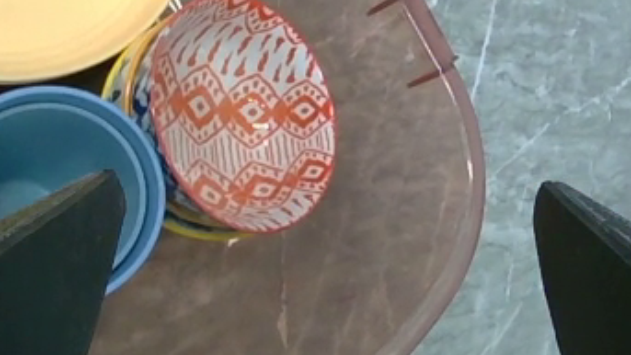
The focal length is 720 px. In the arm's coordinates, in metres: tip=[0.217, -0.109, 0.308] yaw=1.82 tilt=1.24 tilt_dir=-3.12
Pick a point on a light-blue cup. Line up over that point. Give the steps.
Light-blue cup: at (28, 142)
Going straight down, the gripper lands at: (45, 268)
Offset right in the picture ≈ -0.028 m
Offset up in the picture ≈ 0.051 m
Picture right, in the arm's axes = (cos(yaw), sin(yaw)) = (cos(1.82), sin(1.82)) = (-0.247, 0.969)
Picture up, in the arm's axes = (-sin(yaw), cos(yaw)) = (-0.969, -0.247)
Move = offset right × picture right + offset up × picture up = -0.028 × (-0.247, 0.969) + 0.051 × (-0.969, -0.247) = (-0.043, -0.040) m
Goal = tip + move = (0.217, -0.109) + (-0.043, -0.040) = (0.174, -0.149) m
Length of the move = √((-0.043)² + (-0.040)²) = 0.059 m
Lined up already (within 0.02 m)? 0.059 ≥ 0.02, so no
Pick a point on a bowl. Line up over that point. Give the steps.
Bowl: at (240, 102)
Going straight down, the gripper lands at: (45, 268)
Offset right in the picture ≈ 0.077 m
Offset up in the picture ≈ 0.090 m
Picture right, in the arm's axes = (cos(yaw), sin(yaw)) = (cos(1.82), sin(1.82)) = (-0.247, 0.969)
Picture up, in the arm's axes = (-sin(yaw), cos(yaw)) = (-0.969, -0.247)
Move = offset right × picture right + offset up × picture up = 0.077 × (-0.247, 0.969) + 0.090 × (-0.969, -0.247) = (-0.106, 0.052) m
Goal = tip + move = (0.217, -0.109) + (-0.106, 0.052) = (0.111, -0.057) m
Length of the move = √((-0.106)² + 0.052²) = 0.118 m
Lined up already (within 0.02 m)? 0.118 ≥ 0.02, so no
